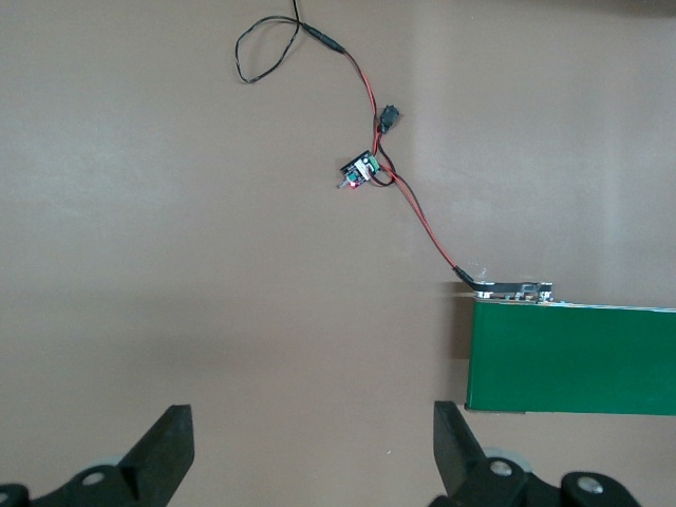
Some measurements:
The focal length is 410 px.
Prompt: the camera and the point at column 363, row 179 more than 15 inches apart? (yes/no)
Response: Yes.

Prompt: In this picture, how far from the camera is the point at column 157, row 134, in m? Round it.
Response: 0.58

